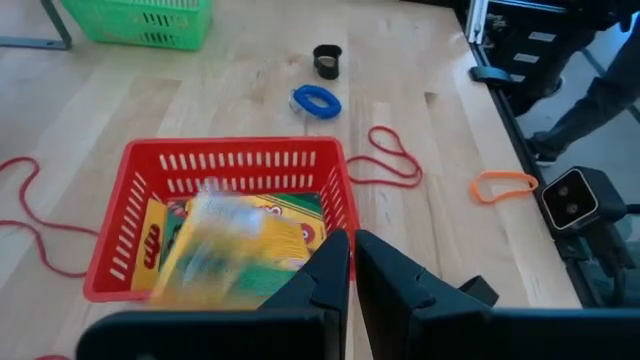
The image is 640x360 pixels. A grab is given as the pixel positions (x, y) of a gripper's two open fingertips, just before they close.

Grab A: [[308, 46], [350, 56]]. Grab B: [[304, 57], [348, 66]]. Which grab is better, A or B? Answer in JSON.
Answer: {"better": "B", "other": "slips"}

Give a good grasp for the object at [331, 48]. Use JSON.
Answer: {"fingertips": [[303, 61], [346, 69]]}

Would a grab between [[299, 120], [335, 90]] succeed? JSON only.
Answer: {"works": true}

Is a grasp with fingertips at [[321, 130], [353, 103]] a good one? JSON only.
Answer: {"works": false, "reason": "slips"}

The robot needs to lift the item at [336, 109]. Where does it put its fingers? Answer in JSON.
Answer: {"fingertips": [[295, 117], [334, 91]]}

